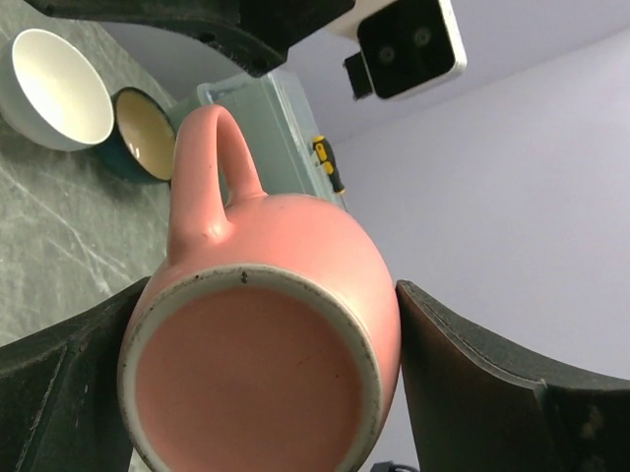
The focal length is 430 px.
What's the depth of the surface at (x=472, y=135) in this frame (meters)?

The depth is 0.872 meters.

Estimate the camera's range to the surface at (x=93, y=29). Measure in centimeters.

Its depth is about 58.4 centimeters.

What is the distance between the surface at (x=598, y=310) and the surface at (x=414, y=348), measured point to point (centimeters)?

approx 70.8 centimeters

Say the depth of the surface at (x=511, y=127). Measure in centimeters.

85.2 centimeters from the camera.

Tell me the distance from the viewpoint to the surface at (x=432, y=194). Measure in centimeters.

The depth is 85.5 centimeters.

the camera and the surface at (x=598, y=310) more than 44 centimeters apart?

yes

